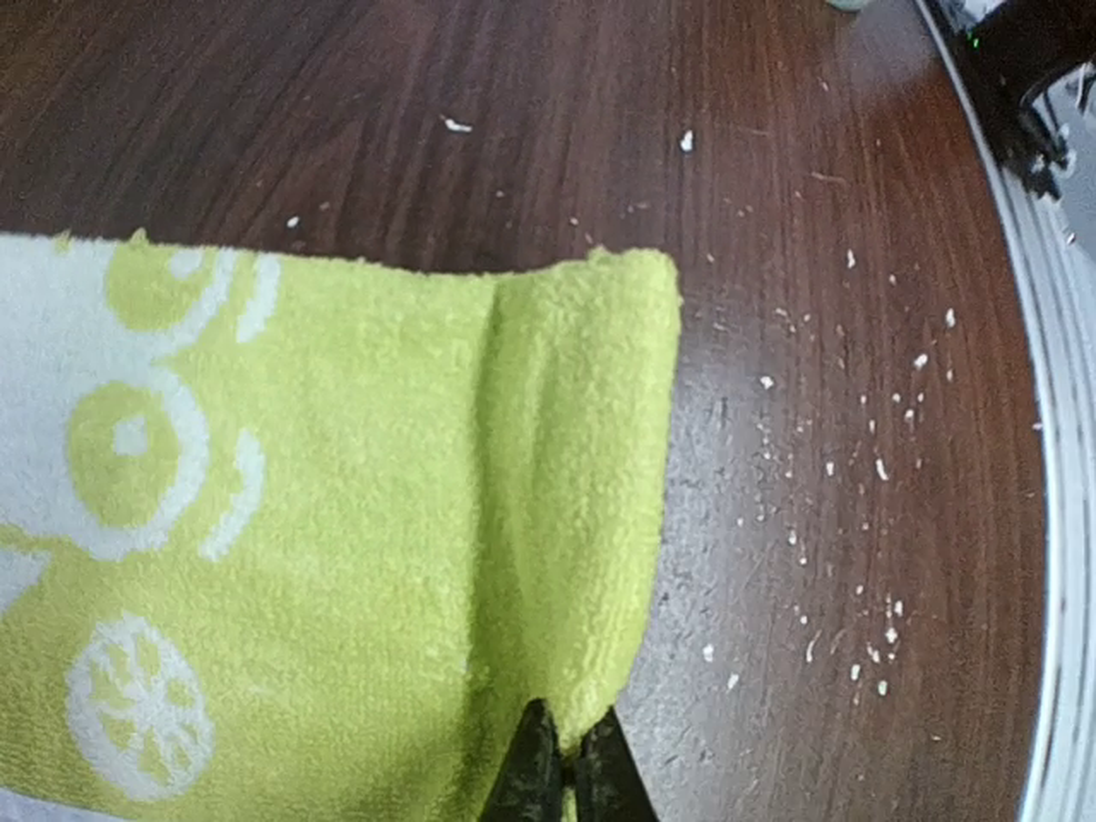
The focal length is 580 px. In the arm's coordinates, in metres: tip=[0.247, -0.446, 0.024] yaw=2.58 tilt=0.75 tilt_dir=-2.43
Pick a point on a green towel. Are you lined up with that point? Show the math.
Green towel: at (333, 506)
Going straight down, the gripper lands at: (548, 710)
Error right in the image ≈ -0.042 m
Error up in the image ≈ 0.037 m
Image right, in the arm's axes = (cos(yaw), sin(yaw)) = (cos(2.58), sin(2.58)) = (-0.846, 0.533)
Image up, in the arm's axes = (-sin(yaw), cos(yaw)) = (-0.533, -0.846)
Move = error right · image right + error up · image up = -0.042 · (-0.846, 0.533) + 0.037 · (-0.533, -0.846) = (0.016, -0.054) m
Goal = tip + move = (0.247, -0.446) + (0.016, -0.054) = (0.263, -0.500) m
Length of the move = √(0.016² + (-0.054)²) = 0.056 m
Lined up (within 0.02 m)? 0.056 ≥ 0.02, so no
